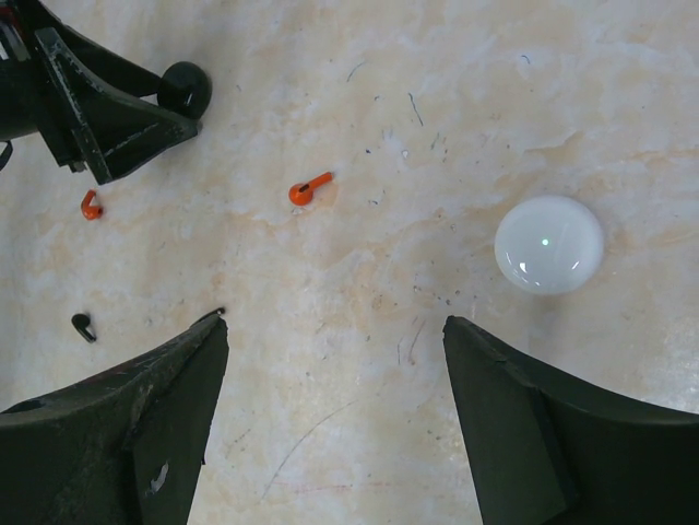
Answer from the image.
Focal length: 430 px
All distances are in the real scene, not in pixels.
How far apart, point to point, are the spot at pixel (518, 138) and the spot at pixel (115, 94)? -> About 0.250 metres
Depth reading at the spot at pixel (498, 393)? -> About 0.099 metres
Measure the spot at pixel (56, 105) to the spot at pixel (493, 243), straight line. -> About 0.281 metres
